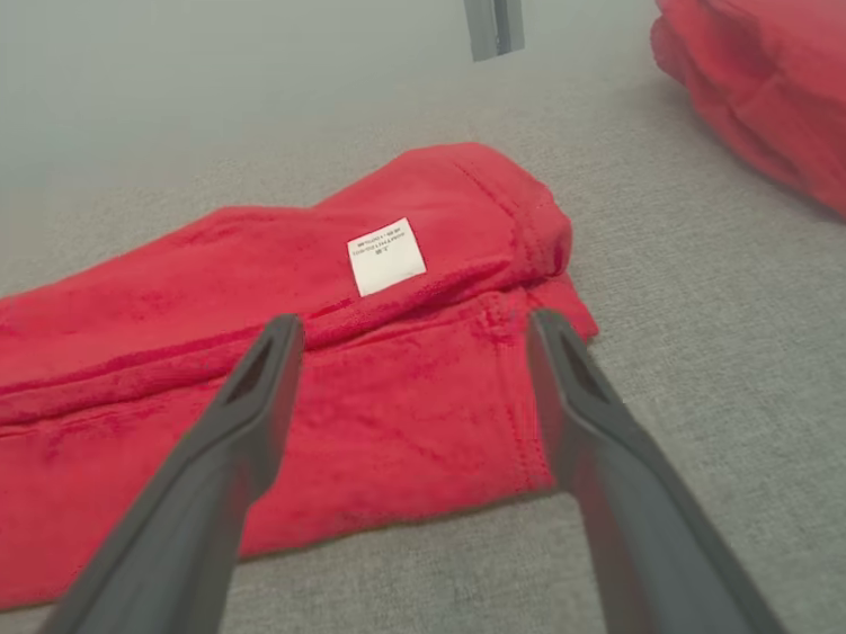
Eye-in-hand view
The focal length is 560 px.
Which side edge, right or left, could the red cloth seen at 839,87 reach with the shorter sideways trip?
right
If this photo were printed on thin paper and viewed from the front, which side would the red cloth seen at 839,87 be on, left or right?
right
